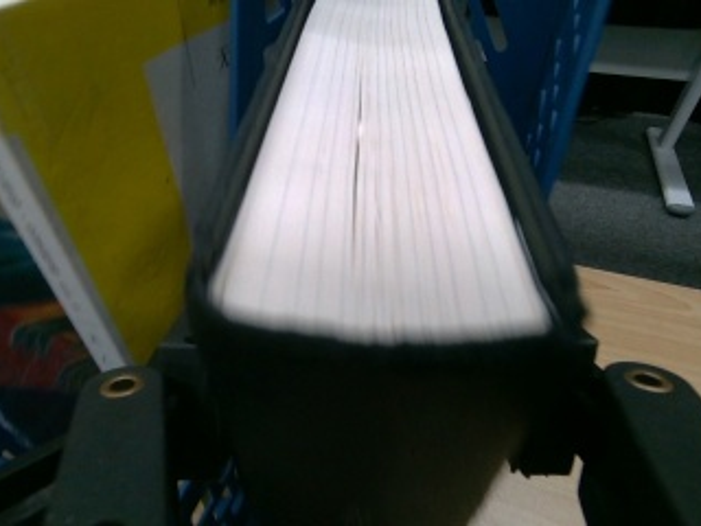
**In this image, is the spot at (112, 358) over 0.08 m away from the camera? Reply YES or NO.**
YES

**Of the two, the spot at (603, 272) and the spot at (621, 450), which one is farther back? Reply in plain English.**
I think the spot at (603, 272).

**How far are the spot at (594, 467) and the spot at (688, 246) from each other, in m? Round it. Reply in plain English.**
Looks like 1.60 m.

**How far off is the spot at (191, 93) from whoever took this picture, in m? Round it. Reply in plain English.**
Somewhere near 0.13 m.

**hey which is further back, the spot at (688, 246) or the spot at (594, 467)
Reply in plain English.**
The spot at (688, 246) is more distant.

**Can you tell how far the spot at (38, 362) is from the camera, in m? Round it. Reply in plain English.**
I'd say 0.16 m.

